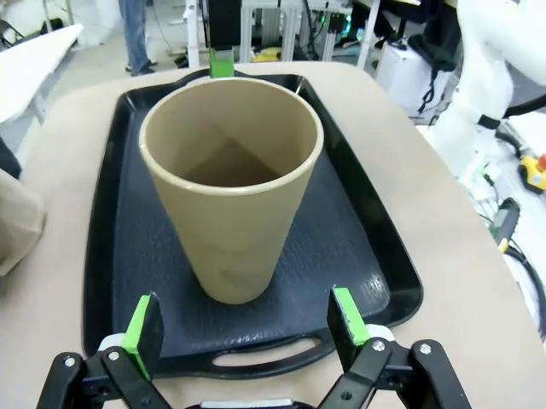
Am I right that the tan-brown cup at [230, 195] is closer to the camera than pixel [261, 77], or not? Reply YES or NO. YES
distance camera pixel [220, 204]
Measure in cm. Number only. 12.4
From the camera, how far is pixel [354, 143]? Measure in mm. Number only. 403
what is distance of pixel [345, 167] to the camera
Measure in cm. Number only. 34.8
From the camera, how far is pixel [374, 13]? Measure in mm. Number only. 1645
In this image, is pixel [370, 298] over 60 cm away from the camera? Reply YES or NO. NO
